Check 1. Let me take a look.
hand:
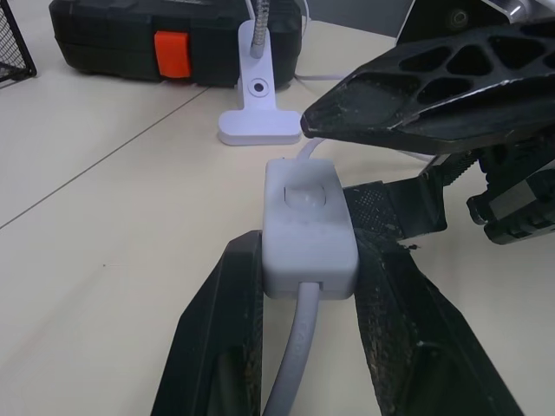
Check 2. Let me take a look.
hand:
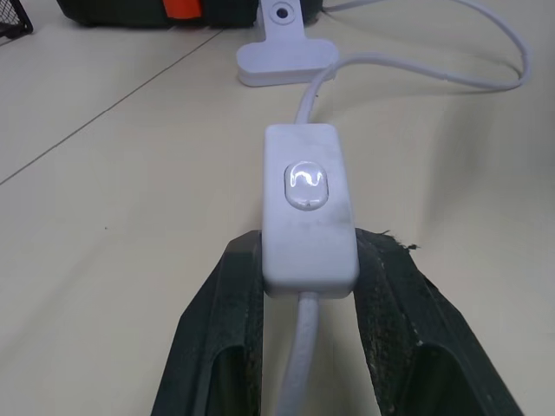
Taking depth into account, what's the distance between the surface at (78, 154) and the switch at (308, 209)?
6.6 inches

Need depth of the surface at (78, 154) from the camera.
7.7 inches

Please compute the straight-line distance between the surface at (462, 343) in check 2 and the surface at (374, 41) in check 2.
10.7 inches

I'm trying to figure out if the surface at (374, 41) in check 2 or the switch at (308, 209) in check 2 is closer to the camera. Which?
the switch at (308, 209) in check 2

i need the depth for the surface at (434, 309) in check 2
2.5 inches

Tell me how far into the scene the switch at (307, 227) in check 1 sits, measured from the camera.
3.5 inches

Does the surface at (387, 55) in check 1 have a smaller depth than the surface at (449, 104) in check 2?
yep

